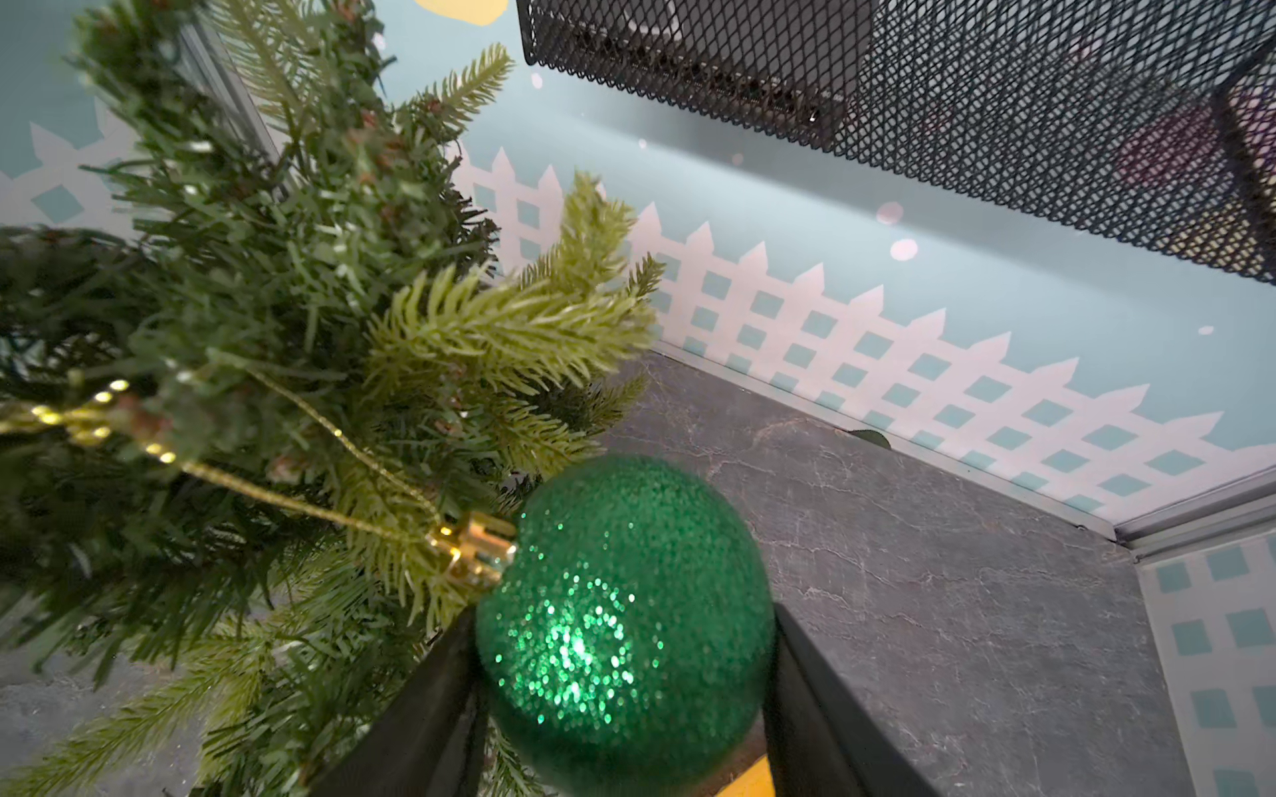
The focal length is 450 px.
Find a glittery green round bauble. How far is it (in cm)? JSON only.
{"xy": [627, 618], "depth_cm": 7.6}
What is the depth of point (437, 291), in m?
0.096
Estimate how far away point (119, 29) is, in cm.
7.2
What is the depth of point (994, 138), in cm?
19.0
